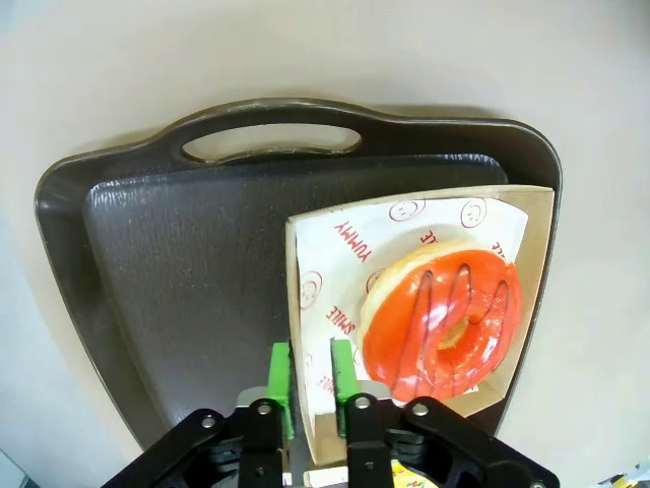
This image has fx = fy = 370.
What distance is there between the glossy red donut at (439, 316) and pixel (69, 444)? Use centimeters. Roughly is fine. 43 cm
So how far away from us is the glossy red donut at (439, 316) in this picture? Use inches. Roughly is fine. 6 in
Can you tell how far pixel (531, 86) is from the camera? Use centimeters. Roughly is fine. 16 cm
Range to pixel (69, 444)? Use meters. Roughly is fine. 0.31 m
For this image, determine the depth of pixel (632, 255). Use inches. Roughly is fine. 8 in
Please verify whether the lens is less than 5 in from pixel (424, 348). no
